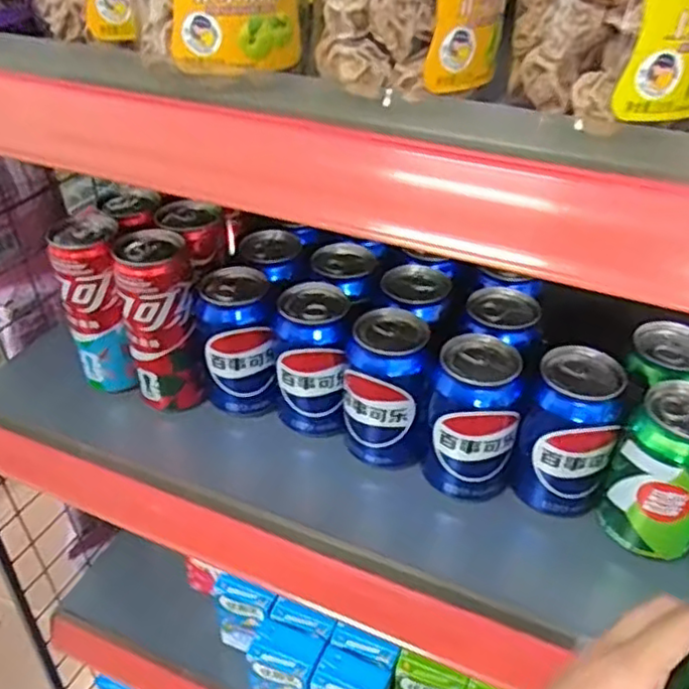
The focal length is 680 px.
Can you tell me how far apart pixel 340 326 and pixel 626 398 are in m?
0.195

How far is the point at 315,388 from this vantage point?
1.688 ft

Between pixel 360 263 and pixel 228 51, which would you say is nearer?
pixel 228 51

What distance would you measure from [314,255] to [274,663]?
381mm

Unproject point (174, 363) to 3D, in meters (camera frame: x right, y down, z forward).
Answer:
(-0.136, 0.015, 0.541)

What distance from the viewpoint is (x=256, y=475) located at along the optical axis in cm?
59.7

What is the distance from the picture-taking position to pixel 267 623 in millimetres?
667

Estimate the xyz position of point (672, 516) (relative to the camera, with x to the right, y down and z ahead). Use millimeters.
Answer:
(204, 107, 421)

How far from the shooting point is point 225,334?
519 mm

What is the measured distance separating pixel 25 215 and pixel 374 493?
404mm

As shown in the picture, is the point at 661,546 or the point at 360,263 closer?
the point at 661,546

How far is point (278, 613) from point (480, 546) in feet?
0.782

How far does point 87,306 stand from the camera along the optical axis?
53.2 centimetres

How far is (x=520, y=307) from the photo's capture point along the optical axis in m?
0.499

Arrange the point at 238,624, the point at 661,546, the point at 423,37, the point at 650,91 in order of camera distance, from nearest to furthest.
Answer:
the point at 650,91 → the point at 423,37 → the point at 661,546 → the point at 238,624

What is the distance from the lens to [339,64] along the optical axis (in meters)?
0.282

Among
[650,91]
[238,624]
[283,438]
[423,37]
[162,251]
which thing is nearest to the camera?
[650,91]

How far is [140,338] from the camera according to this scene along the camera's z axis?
524 mm

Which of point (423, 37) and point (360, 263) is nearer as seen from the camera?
point (423, 37)

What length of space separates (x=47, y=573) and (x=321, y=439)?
0.428m

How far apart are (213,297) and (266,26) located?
0.829ft

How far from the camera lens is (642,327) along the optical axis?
477 mm

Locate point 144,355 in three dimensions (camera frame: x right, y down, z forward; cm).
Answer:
(-15.9, 0.8, 53.6)
